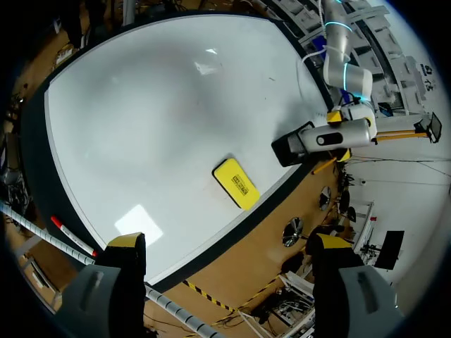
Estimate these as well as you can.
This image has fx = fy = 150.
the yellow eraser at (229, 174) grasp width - 5.3cm.
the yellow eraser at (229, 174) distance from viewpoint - 28.5cm.
